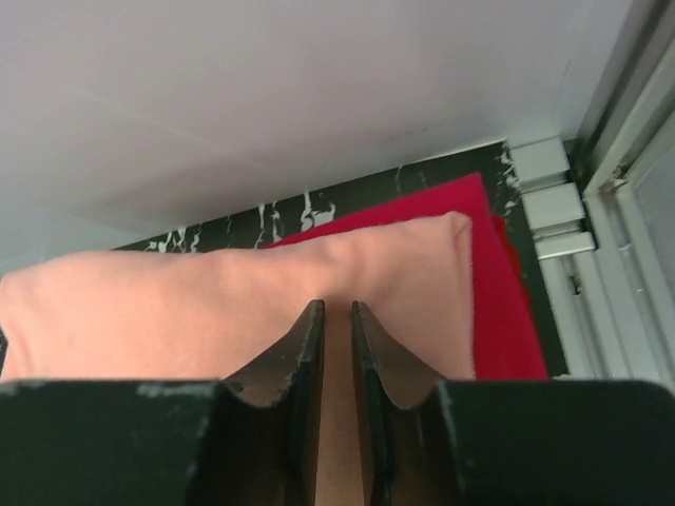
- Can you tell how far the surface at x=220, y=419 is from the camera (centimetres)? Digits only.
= 3.7
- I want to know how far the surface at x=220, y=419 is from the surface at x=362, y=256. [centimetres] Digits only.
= 11.4
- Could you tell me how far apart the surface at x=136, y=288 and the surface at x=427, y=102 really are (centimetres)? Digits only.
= 15.5
